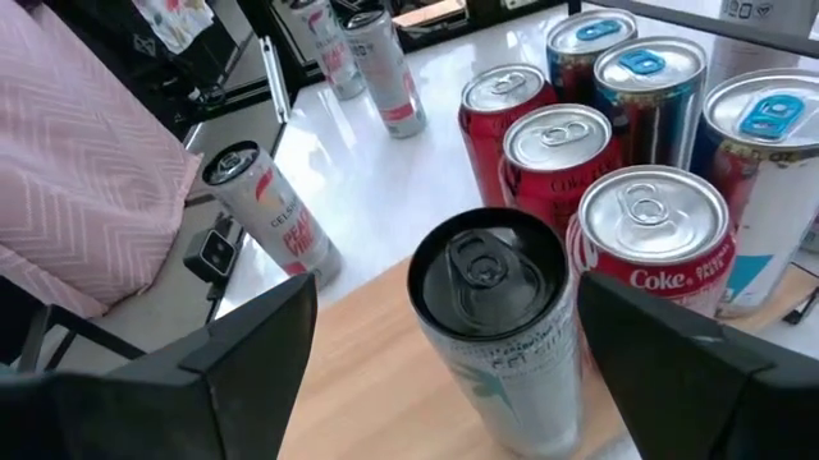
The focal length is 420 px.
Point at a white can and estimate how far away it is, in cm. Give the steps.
Pixel: (367, 27)
Edge pixels: (366, 81), (407, 66)
Span in the image = √((407 − 366)² + (81 − 66)²) = 44 px
Actual span ≈ 5.2 cm
Distance = focal length × actual span ÷ span in the image = 420 × 5.2 ÷ 44 = 49.6 cm
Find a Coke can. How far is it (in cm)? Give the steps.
Pixel: (509, 90)
Edge pixels: (472, 169), (525, 64)
Span in the image = √((525 − 472)² + (169 − 64)²) = 118 px
Actual span ≈ 7.6 cm
Distance = focal length × actual span ÷ span in the image = 420 × 7.6 ÷ 118 = 27.1 cm
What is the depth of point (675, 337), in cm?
7.8
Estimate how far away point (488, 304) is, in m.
0.130
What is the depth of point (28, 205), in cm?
159.5
